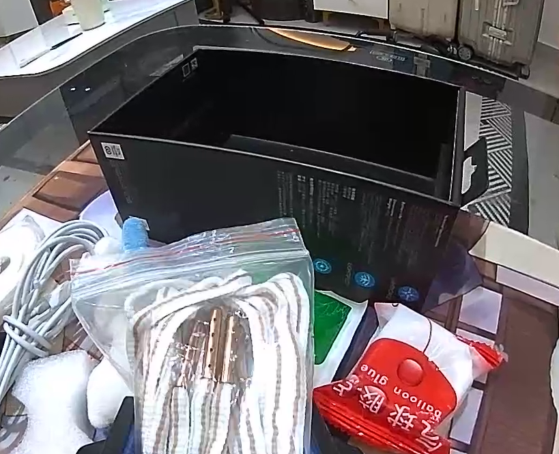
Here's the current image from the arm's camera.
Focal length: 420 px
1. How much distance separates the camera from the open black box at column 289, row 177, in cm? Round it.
17
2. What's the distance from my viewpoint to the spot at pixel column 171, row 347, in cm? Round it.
10
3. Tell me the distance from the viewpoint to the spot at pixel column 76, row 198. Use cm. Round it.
28
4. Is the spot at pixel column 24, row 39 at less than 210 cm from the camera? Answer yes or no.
Yes
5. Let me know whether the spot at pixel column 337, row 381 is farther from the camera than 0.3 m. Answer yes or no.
No
